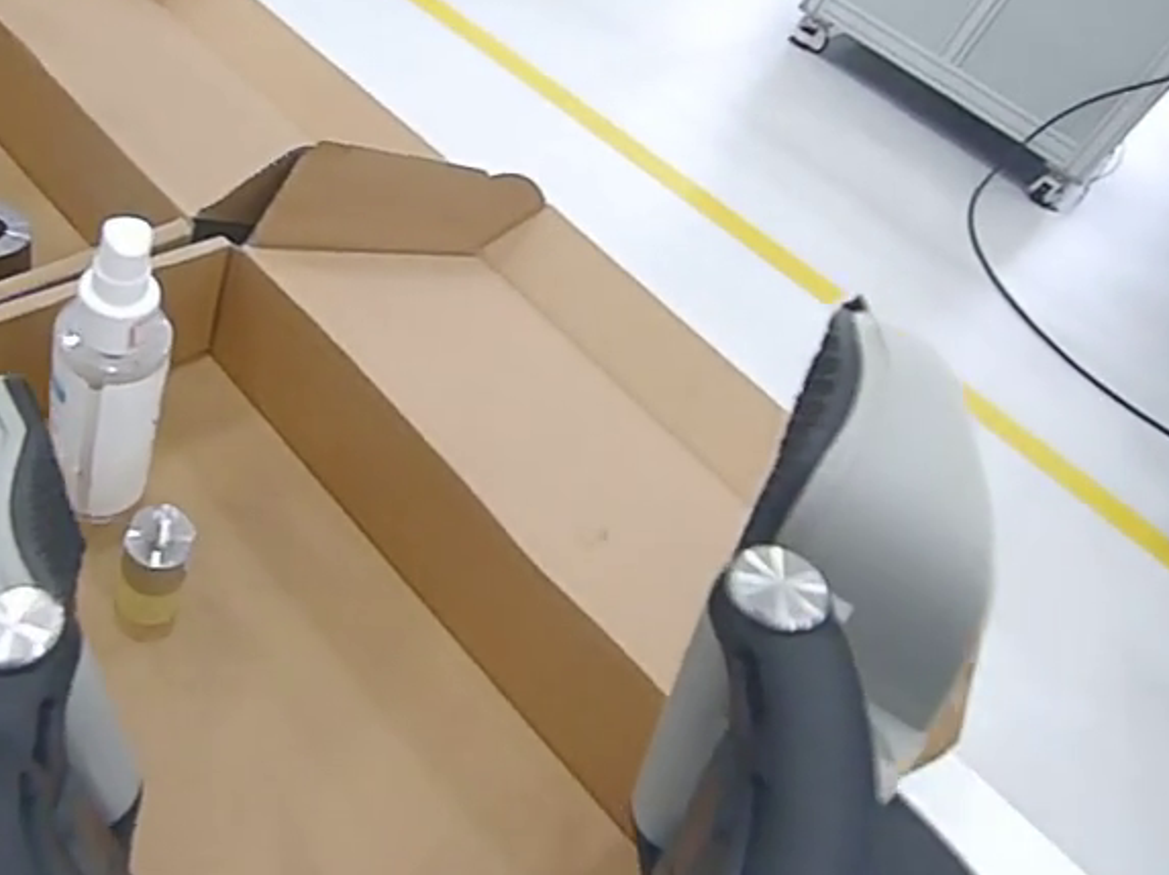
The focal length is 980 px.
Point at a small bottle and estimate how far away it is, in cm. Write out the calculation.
Location: (115, 337)
Opposite edges: (51, 358), (163, 377)
Size in the image = √((163 - 51)² + (377 - 358)²) = 114 px
Real size ≈ 3.8 cm
Depth = focal length × real size / size in the image = 980 × 3.8 / 114 = 32.7 cm
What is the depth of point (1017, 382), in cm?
199.6
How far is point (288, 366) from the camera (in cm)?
43.4
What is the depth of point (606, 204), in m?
1.895
